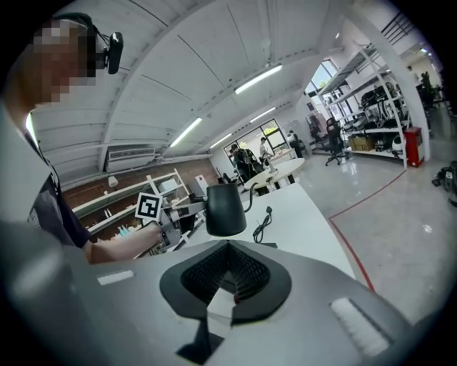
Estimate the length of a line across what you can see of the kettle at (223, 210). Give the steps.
Physical span ≈ 11.1 cm
Edge pixels: (206, 212), (242, 208)
Span in the image = √((242 - 206)² + (212 - 208)²) = 36 px
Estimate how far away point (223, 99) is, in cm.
222.6
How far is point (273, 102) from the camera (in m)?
3.366
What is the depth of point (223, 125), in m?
4.105
